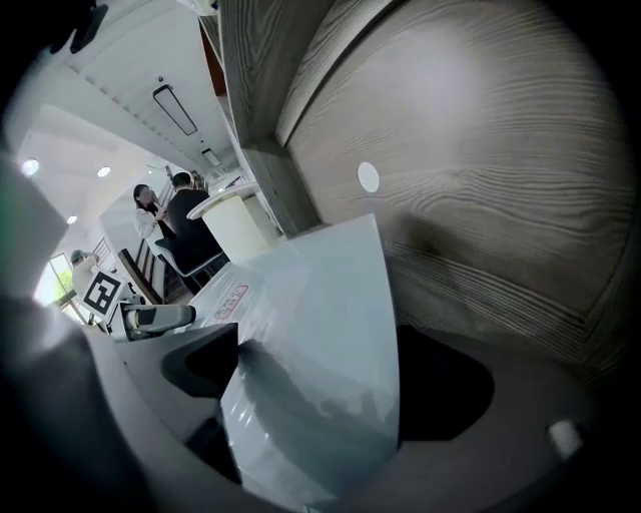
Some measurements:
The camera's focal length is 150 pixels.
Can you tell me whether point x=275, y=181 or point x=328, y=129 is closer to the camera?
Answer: point x=328, y=129
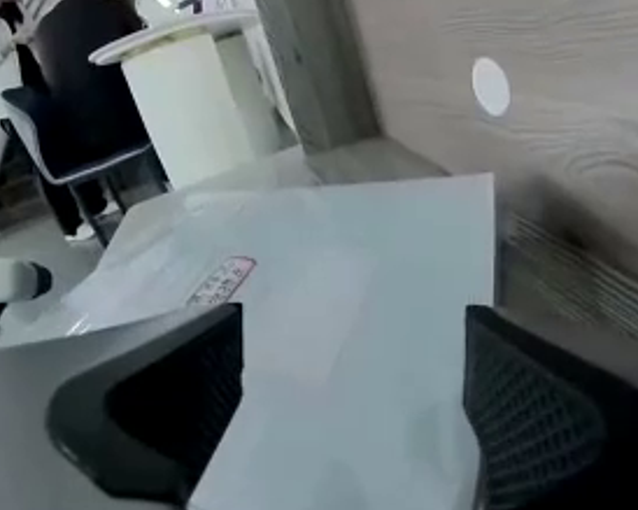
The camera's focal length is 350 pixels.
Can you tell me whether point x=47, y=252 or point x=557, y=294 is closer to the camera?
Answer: point x=557, y=294
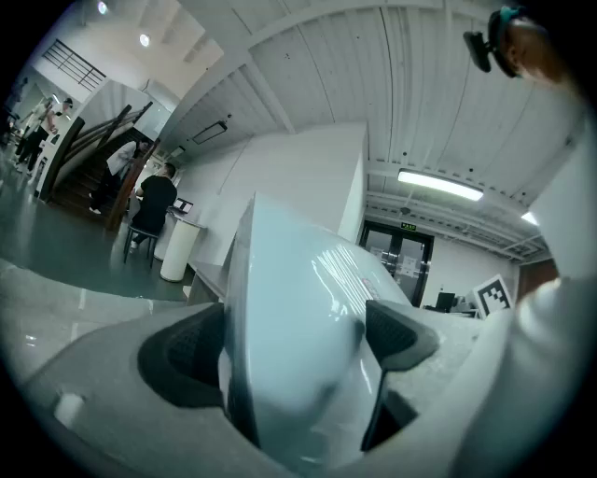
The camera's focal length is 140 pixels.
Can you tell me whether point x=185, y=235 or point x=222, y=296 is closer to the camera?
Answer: point x=222, y=296
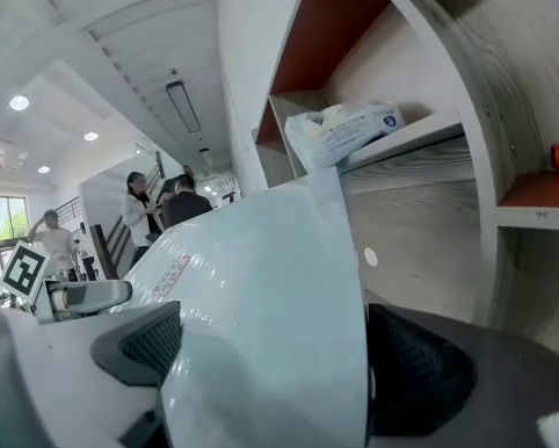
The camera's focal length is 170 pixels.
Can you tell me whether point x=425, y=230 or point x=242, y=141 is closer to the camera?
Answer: point x=425, y=230
